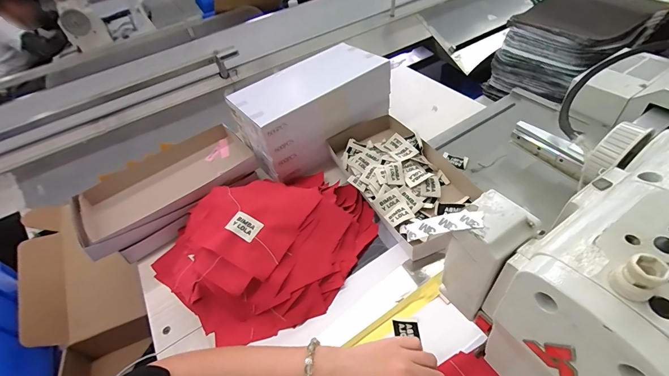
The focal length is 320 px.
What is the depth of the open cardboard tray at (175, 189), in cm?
65.2
